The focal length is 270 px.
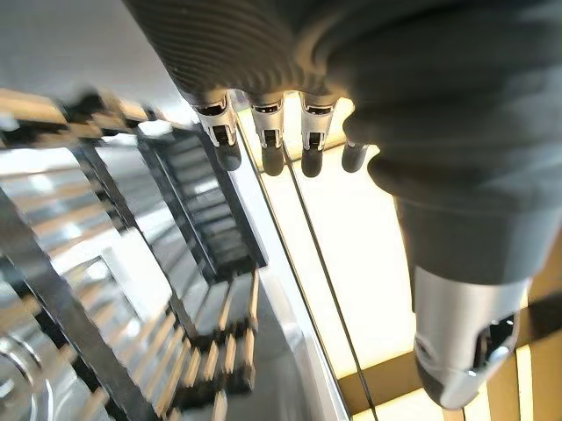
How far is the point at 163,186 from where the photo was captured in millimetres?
350

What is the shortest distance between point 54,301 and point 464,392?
0.196m

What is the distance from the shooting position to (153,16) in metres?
0.064

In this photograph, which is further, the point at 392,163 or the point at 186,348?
the point at 186,348

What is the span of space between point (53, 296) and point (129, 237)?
0.068 meters

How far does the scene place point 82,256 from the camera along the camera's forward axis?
0.593ft

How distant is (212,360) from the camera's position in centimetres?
23.4

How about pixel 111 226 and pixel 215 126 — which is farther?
pixel 111 226

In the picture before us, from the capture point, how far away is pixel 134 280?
0.663 ft

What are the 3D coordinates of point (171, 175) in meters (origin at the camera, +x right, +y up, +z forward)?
(-0.153, 0.067, 0.364)

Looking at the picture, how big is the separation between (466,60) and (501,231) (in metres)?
0.032

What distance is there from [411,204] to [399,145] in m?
0.014

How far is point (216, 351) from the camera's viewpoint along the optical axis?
245mm

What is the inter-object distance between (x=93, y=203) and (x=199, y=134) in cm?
17.6

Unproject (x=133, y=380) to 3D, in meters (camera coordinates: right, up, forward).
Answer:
(-0.103, -0.104, 0.186)

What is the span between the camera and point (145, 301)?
0.207 m

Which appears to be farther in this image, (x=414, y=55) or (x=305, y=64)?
(x=305, y=64)

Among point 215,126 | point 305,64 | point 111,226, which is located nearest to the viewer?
point 305,64

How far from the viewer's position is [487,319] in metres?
0.064

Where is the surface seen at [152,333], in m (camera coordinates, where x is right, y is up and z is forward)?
(-0.109, -0.087, 0.223)

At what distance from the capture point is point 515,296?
2.38 inches

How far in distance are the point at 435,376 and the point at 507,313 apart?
30 mm

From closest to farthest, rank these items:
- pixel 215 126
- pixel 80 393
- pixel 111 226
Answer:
1. pixel 215 126
2. pixel 80 393
3. pixel 111 226
